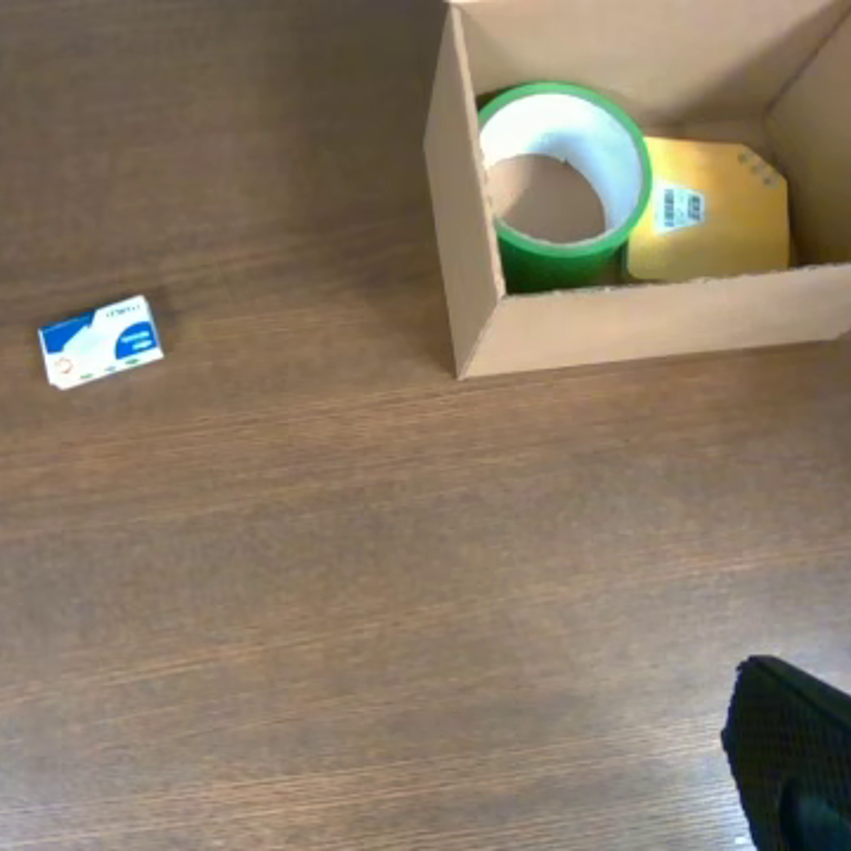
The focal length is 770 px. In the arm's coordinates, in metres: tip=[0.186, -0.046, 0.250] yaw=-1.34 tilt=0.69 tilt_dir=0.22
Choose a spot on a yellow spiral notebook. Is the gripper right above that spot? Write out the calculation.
Yellow spiral notebook: at (712, 228)
Where the gripper would land: (356, 634)
Error right in the image: about 0.176 m
Error up in the image: about 0.198 m
Image right, in the arm's axes = (cos(yaw), sin(yaw)) = (cos(-1.34), sin(-1.34)) = (0.229, -0.973)
Image up, in the arm's axes = (-sin(yaw), cos(yaw)) = (0.973, 0.229)
Move = error right * image right + error up * image up = 0.176 * (0.229, -0.973) + 0.198 * (0.973, 0.229) = (0.233, -0.126) m
Target = tip + move = (0.186, -0.046) + (0.233, -0.126) = (0.419, -0.172) m
Length of the move = sqrt(0.233^2 + (-0.126)^2) = 0.265 m
Lined up (within 0.02 m)? 0.265 >= 0.02, so no
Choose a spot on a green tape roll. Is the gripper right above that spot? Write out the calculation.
Green tape roll: at (549, 119)
Where the gripper would land: (356, 634)
Error right in the image: about 0.091 m
Error up in the image: about 0.244 m
Image right, in the arm's axes = (cos(yaw), sin(yaw)) = (cos(-1.34), sin(-1.34)) = (0.229, -0.973)
Image up, in the arm's axes = (-sin(yaw), cos(yaw)) = (0.973, 0.229)
Move = error right * image right + error up * image up = 0.091 * (0.229, -0.973) + 0.244 * (0.973, 0.229) = (0.258, -0.033) m
Target = tip + move = (0.186, -0.046) + (0.258, -0.033) = (0.444, -0.079) m
Length of the move = sqrt(0.258^2 + (-0.033)^2) = 0.260 m
Lined up (within 0.02 m)? 0.260 >= 0.02, so no
